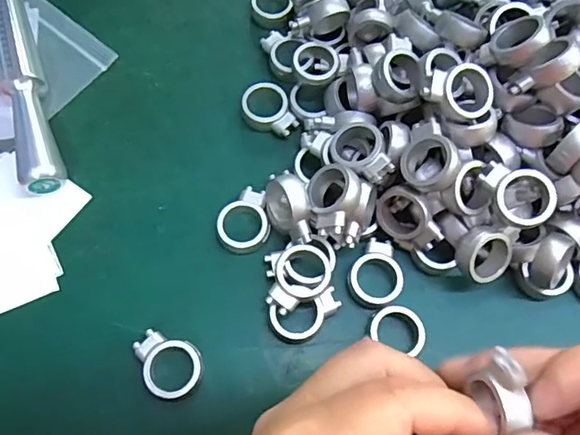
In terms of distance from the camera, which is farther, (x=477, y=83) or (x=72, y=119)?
(x=72, y=119)

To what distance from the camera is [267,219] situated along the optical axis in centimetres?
25.7

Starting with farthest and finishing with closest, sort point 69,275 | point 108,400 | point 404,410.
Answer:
point 69,275 → point 108,400 → point 404,410

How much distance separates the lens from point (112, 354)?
236mm

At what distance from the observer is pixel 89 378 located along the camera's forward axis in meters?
0.233

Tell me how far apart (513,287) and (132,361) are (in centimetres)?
19.1

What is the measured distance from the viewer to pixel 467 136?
24.2 centimetres

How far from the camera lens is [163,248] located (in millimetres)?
258

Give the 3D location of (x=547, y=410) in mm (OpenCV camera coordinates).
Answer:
(86, 64, 170)

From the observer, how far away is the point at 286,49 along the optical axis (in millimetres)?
291

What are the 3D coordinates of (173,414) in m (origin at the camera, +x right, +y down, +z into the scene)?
(-0.053, 0.090, 0.232)

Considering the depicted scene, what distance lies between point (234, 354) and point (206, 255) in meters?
0.051

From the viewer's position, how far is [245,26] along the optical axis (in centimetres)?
30.6

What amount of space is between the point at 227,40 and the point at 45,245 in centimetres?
15.4

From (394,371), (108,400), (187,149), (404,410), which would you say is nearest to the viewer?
(404,410)

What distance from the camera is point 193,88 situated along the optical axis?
29.3 cm

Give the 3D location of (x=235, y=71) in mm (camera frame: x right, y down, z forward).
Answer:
(-32, -85, 296)

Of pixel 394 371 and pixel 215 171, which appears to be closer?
pixel 394 371

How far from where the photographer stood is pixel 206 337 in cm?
24.7

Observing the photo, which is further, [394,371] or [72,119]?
[72,119]

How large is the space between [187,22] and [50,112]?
0.096m

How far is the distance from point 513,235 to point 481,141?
0.155 ft

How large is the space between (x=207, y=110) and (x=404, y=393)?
190mm
